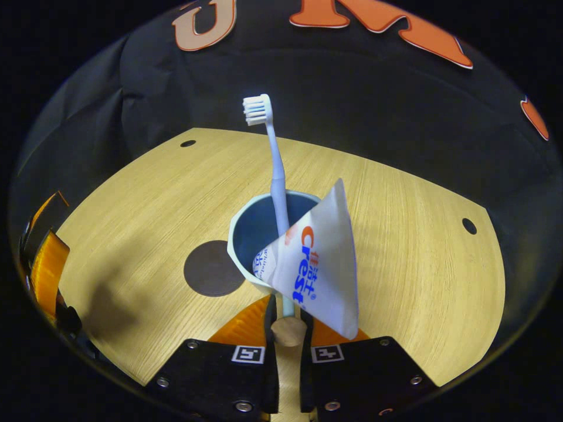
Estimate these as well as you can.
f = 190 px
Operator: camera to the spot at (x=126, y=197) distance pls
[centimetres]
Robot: 33.8 centimetres
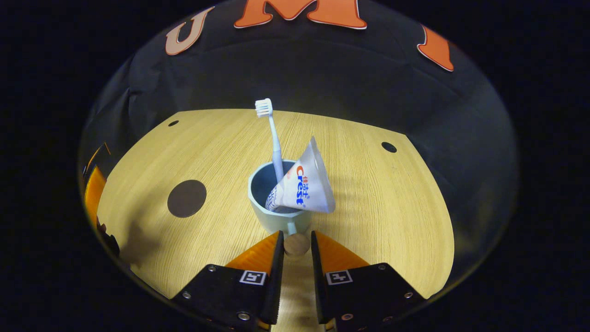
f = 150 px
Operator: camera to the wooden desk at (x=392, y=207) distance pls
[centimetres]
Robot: 22.4 centimetres
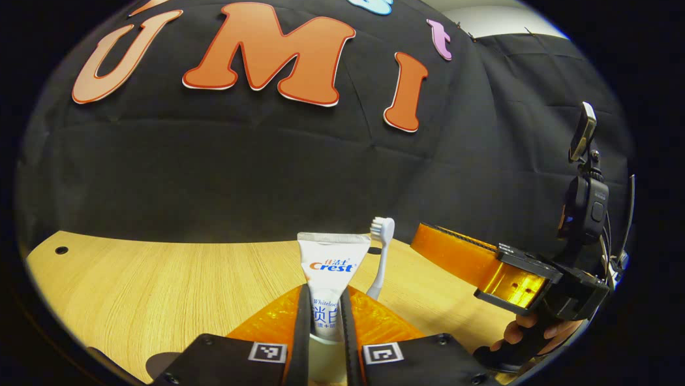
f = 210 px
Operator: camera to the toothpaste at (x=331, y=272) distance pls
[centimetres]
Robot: 13.4 centimetres
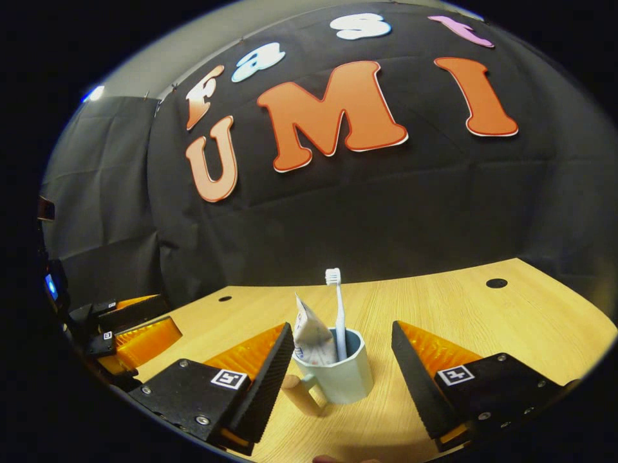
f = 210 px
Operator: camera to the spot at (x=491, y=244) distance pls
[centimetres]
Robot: 37.8 centimetres
